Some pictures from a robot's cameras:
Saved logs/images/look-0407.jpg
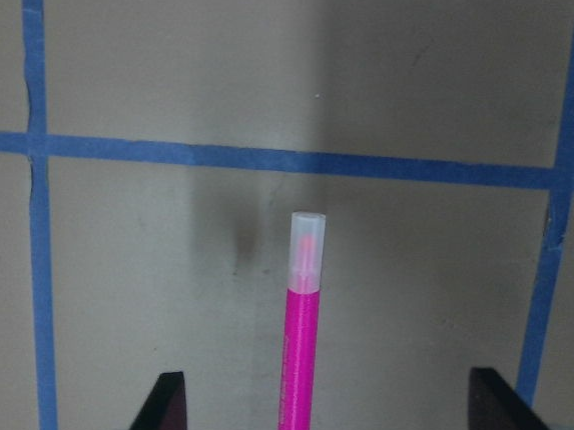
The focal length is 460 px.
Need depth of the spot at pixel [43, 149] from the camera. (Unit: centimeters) 21.5 cm
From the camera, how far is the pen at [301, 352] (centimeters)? 21.9 cm
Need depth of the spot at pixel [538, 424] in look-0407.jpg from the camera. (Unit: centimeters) 11.1 cm
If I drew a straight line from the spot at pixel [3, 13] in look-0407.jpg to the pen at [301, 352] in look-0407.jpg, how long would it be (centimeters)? 20.3 cm
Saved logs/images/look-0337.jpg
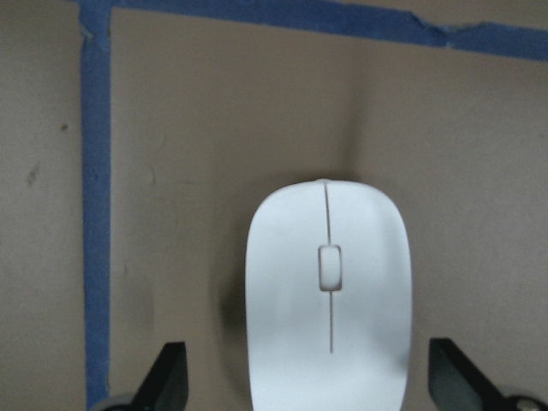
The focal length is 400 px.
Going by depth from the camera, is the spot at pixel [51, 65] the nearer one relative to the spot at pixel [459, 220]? yes
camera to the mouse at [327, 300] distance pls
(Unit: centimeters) 13.5 cm
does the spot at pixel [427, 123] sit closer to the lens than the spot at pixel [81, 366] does yes
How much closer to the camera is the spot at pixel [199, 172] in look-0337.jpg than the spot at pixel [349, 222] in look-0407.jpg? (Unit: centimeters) 7.1 cm
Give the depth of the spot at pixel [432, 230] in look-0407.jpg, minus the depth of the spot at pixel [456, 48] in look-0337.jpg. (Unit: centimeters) 8.0 cm
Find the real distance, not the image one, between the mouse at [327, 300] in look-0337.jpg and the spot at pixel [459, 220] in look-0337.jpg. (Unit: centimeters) 6.2 cm
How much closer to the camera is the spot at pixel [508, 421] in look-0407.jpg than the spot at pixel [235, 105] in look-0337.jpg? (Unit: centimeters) 2.0 cm
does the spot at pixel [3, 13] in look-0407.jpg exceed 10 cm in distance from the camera yes
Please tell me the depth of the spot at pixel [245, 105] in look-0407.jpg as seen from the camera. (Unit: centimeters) 20.8 cm
